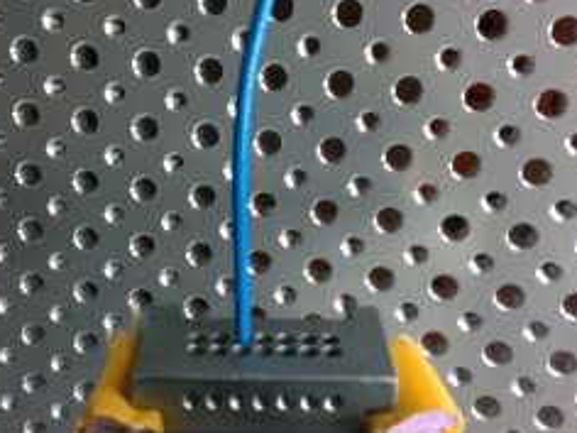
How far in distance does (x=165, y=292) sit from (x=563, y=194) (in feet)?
0.428

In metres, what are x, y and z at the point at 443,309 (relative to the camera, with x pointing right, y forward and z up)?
(0.050, 0.239, -0.030)

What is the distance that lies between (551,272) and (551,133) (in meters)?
0.044

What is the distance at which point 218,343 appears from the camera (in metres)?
0.117

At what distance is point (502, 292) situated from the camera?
0.238 metres

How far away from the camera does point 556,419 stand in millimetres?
247

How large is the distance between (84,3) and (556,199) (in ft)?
0.505

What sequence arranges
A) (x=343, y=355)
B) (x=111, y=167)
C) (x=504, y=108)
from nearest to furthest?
(x=343, y=355), (x=504, y=108), (x=111, y=167)

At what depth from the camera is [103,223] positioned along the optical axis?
0.806 ft

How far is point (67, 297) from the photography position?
25.6 centimetres

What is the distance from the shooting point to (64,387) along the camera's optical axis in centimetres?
26.7

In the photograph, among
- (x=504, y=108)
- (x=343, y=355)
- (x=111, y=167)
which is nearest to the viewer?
(x=343, y=355)

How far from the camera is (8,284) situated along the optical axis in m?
0.258

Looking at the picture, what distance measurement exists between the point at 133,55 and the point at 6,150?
56 mm

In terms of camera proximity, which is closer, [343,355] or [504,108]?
[343,355]

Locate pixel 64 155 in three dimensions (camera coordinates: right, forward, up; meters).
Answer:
(-0.074, 0.241, 0.020)

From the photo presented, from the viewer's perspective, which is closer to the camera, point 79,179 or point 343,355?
point 343,355

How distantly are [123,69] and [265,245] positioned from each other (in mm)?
71

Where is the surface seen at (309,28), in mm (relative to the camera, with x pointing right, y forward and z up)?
(6, 219, 55)

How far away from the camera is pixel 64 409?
275 mm

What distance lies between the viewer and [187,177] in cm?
23.7

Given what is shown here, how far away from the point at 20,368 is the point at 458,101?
0.591 feet

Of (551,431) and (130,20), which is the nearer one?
(130,20)
